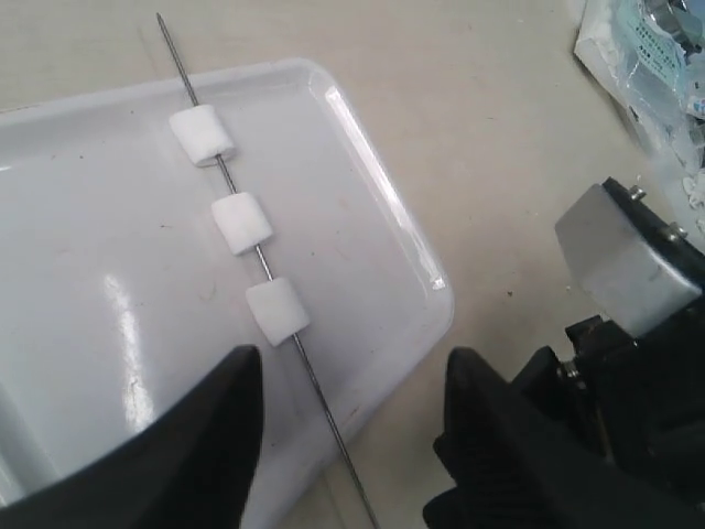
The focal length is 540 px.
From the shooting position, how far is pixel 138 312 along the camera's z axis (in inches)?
8.78

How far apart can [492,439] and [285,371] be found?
0.605 ft

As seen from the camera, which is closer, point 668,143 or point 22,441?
point 22,441

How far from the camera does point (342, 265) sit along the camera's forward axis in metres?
0.309

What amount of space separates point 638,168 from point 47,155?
74.0cm

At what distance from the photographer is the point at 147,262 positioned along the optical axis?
0.233m

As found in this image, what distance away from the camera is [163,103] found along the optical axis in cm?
26.3

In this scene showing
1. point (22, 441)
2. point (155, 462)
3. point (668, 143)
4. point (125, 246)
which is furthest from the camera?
point (668, 143)

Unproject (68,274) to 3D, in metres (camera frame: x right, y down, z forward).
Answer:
(-0.109, 0.014, 0.211)

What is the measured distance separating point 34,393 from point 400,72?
1.103 ft

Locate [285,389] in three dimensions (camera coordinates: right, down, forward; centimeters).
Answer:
(-3.1, 7.1, 25.8)

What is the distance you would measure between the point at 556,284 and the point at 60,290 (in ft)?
1.309

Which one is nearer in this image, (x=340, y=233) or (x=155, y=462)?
(x=155, y=462)

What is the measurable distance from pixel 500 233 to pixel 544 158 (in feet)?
0.498

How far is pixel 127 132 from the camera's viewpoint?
24.8 centimetres

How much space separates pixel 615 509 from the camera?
0.063m

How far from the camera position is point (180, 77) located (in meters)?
0.282

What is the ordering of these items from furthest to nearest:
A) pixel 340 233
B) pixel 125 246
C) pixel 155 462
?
pixel 340 233
pixel 125 246
pixel 155 462

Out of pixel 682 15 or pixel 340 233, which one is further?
pixel 682 15

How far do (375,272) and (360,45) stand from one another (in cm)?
18.1

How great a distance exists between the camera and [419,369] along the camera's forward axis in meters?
0.326

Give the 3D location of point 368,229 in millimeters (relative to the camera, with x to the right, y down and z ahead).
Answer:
(11, -6, 334)

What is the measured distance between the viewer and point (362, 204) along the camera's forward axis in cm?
33.9
